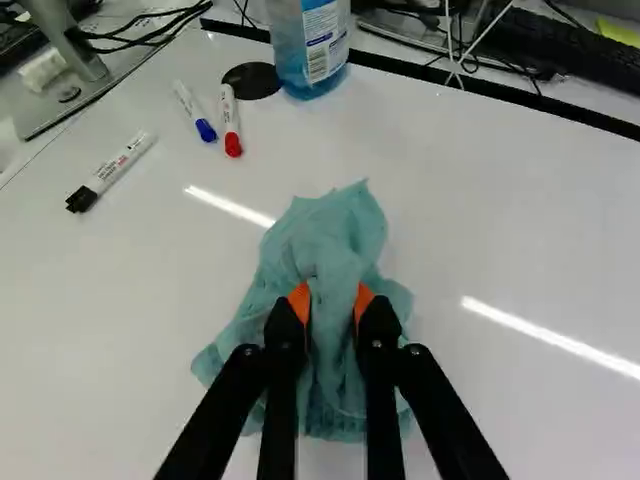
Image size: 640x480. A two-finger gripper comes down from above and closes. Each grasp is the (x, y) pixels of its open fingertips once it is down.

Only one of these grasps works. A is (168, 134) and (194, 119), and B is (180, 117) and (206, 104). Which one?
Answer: B

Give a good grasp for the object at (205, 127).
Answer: [[180, 116], [207, 105]]

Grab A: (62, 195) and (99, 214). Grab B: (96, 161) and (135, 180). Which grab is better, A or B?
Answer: B

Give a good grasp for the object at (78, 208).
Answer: [[95, 164], [132, 179]]

